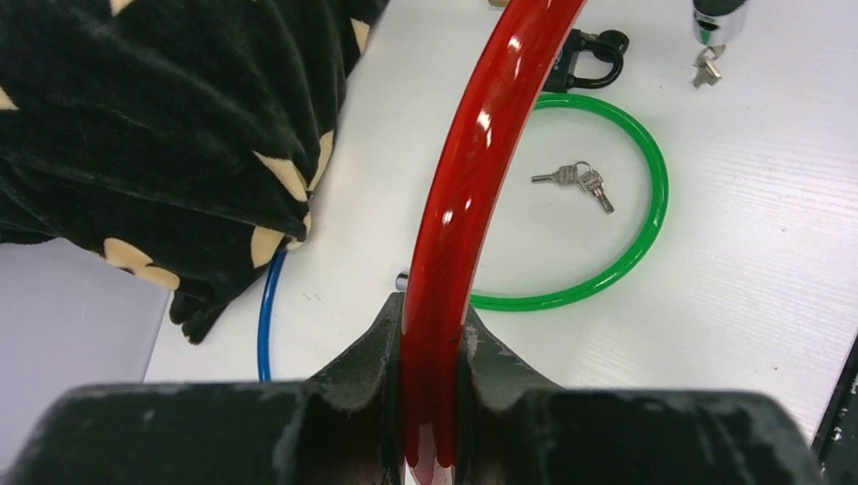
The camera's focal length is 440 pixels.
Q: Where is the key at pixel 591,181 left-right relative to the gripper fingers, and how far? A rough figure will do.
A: 137 mm right
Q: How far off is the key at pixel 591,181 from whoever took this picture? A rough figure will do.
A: 374 mm
